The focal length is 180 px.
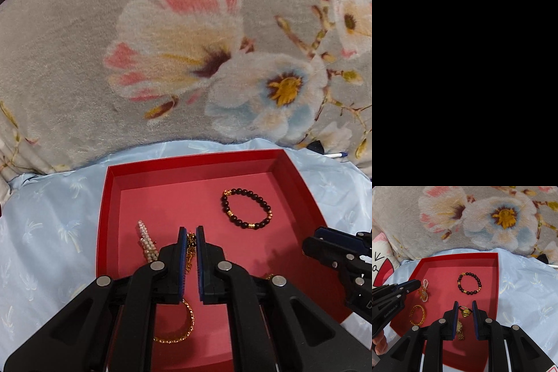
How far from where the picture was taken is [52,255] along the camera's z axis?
0.17m

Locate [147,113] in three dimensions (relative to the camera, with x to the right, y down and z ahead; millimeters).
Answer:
(-58, -110, 245)

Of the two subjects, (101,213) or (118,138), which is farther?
(118,138)

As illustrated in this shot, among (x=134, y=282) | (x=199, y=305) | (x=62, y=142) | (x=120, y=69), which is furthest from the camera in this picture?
(x=62, y=142)

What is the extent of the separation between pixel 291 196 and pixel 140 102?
253mm

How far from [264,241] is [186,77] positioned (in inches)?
9.19

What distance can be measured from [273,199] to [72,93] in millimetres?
328

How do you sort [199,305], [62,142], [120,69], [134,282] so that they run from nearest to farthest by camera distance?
[134,282] → [199,305] → [120,69] → [62,142]

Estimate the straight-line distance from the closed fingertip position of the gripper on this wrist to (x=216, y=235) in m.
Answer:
0.08

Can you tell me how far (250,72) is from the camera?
0.20 m

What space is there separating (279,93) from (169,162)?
0.20m

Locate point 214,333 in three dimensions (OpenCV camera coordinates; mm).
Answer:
(27, 149, 129)

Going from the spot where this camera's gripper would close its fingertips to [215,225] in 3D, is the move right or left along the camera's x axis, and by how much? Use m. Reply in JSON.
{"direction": "right", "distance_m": 0.031}

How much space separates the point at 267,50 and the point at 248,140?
0.572 ft

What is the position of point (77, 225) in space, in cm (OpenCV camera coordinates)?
(-15.2, 5.4, 20.9)

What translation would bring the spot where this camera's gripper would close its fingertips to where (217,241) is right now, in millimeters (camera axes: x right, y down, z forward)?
(33, 29, 65)

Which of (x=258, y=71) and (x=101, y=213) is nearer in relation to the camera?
(x=101, y=213)

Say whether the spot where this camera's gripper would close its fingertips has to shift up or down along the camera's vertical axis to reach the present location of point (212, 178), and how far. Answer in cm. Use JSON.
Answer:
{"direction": "up", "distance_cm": 4.5}

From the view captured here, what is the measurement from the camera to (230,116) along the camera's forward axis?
0.26 meters

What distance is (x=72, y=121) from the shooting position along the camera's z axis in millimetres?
229

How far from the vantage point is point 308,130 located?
29.1cm

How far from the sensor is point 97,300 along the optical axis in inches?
2.09

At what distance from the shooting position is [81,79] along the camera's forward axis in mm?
178

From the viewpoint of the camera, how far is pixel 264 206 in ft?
0.72

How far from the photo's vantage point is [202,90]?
0.22 meters

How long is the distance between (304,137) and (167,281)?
0.39 m

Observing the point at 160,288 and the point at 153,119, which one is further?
the point at 153,119
